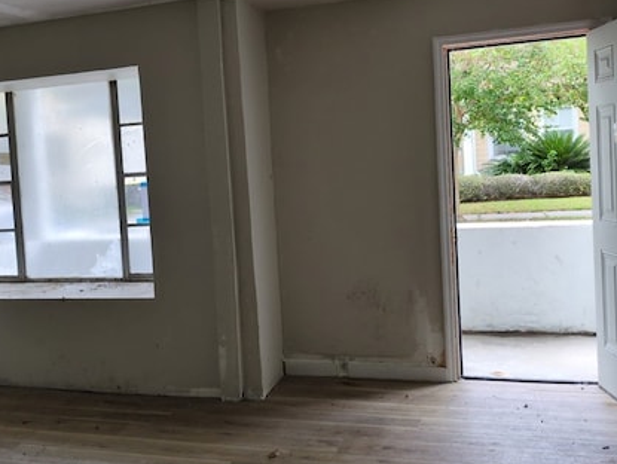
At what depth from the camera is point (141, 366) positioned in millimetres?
4040

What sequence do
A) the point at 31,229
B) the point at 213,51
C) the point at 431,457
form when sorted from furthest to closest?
the point at 31,229 → the point at 213,51 → the point at 431,457

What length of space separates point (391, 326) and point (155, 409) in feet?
5.12

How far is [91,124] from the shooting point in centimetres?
457

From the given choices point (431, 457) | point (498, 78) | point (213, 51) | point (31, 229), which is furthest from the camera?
point (498, 78)

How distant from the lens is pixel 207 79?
3707mm

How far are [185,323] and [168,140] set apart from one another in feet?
3.76

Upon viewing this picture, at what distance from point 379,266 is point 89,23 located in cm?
239

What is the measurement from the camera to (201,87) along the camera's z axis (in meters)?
3.74

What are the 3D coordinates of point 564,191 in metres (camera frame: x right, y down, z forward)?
(2.58, -0.42, 6.74)

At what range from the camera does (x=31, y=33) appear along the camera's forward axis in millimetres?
3934

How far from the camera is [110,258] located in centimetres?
465

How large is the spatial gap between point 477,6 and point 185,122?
1.86m

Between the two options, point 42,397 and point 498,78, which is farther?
point 498,78

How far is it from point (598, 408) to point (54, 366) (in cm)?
332

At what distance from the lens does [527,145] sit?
24.3 feet

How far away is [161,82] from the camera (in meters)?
3.81

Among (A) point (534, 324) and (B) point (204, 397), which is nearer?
(B) point (204, 397)

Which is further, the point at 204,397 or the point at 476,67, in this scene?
the point at 476,67

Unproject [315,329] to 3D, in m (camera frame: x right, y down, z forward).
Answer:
(0.04, 0.64, 4.25)

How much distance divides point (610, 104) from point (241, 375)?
8.38 feet

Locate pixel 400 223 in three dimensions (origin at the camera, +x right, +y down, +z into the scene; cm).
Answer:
(57, -5, 405)

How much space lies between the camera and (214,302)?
12.7 feet
